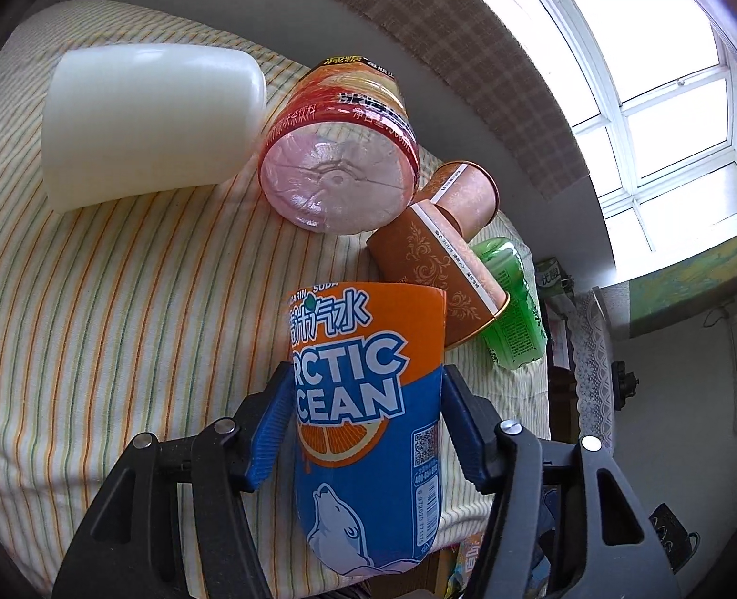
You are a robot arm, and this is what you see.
A string stretched from the surface at 518,178 to the brown paper cup seen at 441,275 would measure 45.4 centimetres.
The distance from the camera to the surface at 518,178 is 47.8 centimetres.
Along the camera's viewing axis, the brown paper cup seen at 441,275 is 16.7 centimetres out.
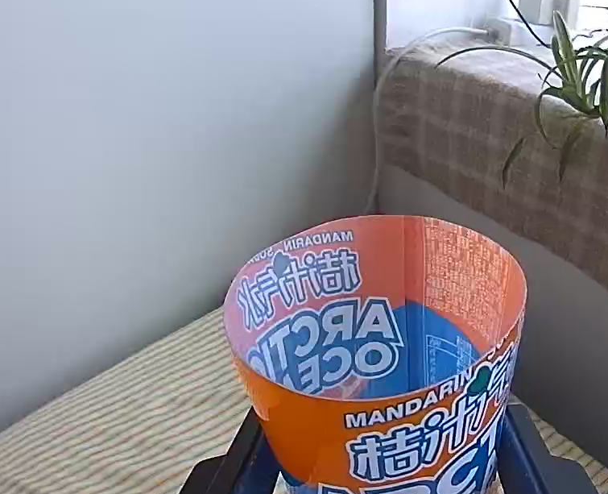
A string stretched from the surface at 339,311 to the surface at 99,210 would measure 40.2 centimetres.
The distance from the camera to the surface at 141,108 is 43.2 centimetres.
Along the camera's viewing axis, the surface at 361,85 is 54.7 centimetres out.
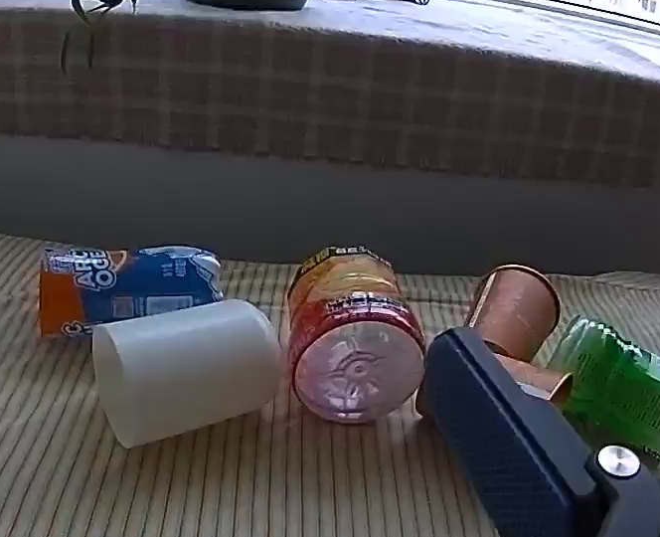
A string stretched from the white cup seen at 187,370 to the blue-and-orange bottle seen at 131,285 would measure 9.6 centimetres.
The distance from the camera to the surface at 236,462 is 34.7 centimetres.
Along the camera's viewing axis, the surface at 263,245 is 64.8 centimetres out.
